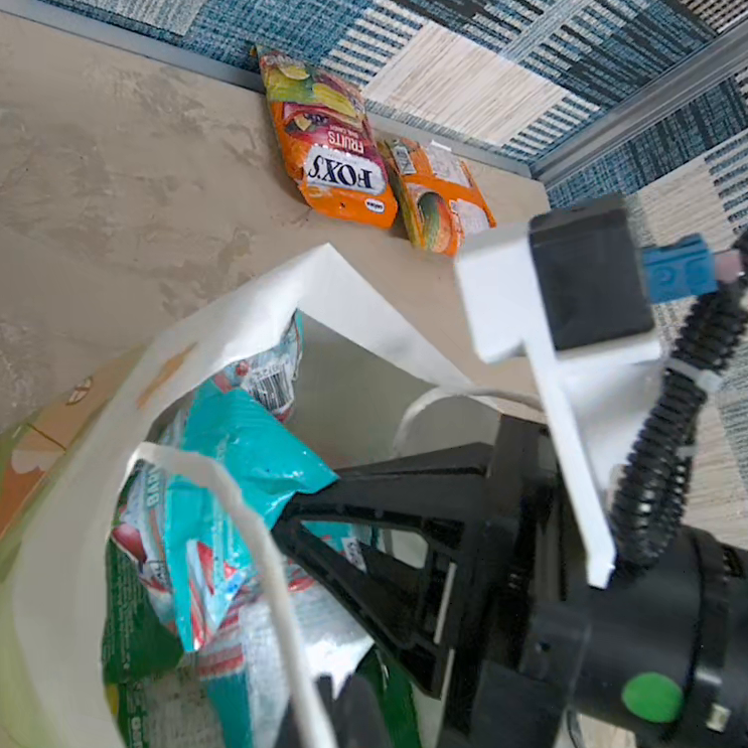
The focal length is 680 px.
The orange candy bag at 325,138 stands four centimetres high.
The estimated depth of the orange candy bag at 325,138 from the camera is sixty-one centimetres.
